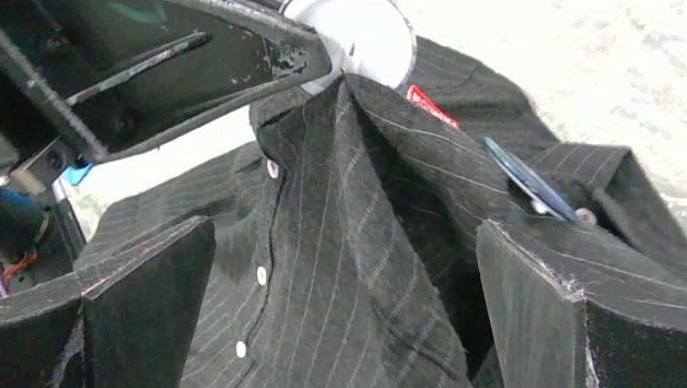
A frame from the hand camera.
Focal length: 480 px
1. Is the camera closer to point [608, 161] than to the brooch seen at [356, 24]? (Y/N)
N.
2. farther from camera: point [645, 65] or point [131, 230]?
point [131, 230]
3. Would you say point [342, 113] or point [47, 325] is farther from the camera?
point [342, 113]
